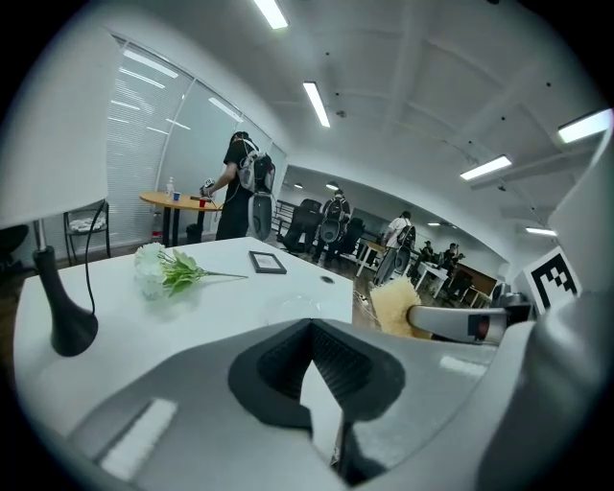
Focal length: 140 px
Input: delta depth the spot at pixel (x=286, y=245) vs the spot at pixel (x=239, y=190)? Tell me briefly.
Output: It's 3.4 ft deeper.
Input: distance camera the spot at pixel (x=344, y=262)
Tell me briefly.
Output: I'd say 12.1 ft.
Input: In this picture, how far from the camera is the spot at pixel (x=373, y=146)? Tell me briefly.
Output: 9.9 ft from the camera.
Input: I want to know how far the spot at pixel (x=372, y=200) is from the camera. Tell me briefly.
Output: Somewhere near 13.0 ft.
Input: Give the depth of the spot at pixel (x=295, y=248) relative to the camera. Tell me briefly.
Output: Roughly 7.1 ft.
